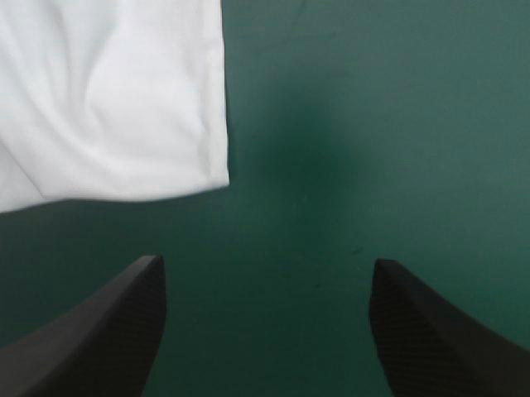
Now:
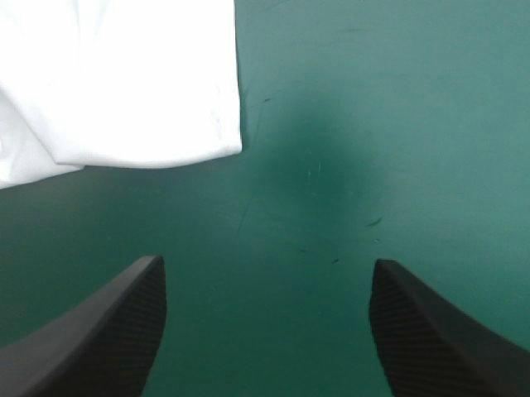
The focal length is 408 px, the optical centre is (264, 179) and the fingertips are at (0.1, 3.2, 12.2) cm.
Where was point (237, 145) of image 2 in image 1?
[224, 178]
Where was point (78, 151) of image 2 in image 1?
[64, 184]
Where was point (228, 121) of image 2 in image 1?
[216, 155]
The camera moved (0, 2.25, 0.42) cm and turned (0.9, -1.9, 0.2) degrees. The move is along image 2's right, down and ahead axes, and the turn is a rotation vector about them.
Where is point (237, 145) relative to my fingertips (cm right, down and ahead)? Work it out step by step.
In image 1: (224, 178)
Lens distortion: small
Without the rotation = (224, 178) rotated by (-0.9, 1.9, -0.2) degrees = (238, 185)
Shift in y = 185 - 145 = 40 px
Pixels from centre = 185 - 179 = 6 px
Depth = (focal length × move down - pixels from centre × move ahead) / shift = (408 × 2.25 - 6 × 0.42) / 40 = (918 - 2.52) / 40 = 915.48 / 40 = 22.9 cm
Right of the camera = (x - centre x) × depth / focal length = (237 - 264) × 22.9 / 408 = -1.5 cm
Down from the camera = (y - centre y) × depth / focal length = (145 - 179) × 22.9 / 408 = -1.9 cm
From the fingertips = (right, down, depth) - fingertips = (-1.5, -1.9, 22.9) - (0.1, 3.2, 12.2) = (-1.6, -5.1, 10.7) cm
Between the fingers? no
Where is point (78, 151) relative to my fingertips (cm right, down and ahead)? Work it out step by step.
In image 1: (64, 184)
Lens distortion: small
Without the rotation = (64, 184) rotated by (-0.9, 1.9, -0.2) degrees = (80, 191)
Shift in y = 191 - 151 = 40 px
Pixels from centre = 191 - 179 = 12 px
Depth = (focal length × move down - pixels from centre × move ahead) / shift = (408 × 2.25 - 12 × 0.42) / 40 = (918 - 5.04) / 40 = 912.96 / 40 = 22.8 cm
Right of the camera = (x - centre x) × depth / focal length = (78 - 264) × 22.8 / 408 = -10.4 cm
Down from the camera = (y - centre y) × depth / focal length = (151 - 179) × 22.8 / 408 = -1.6 cm
From the fingertips = (right, down, depth) - fingertips = (-10.4, -1.6, 22.8) - (0.1, 3.2, 12.2) = (-10.5, -4.8, 10.6) cm
Between the fingers? no
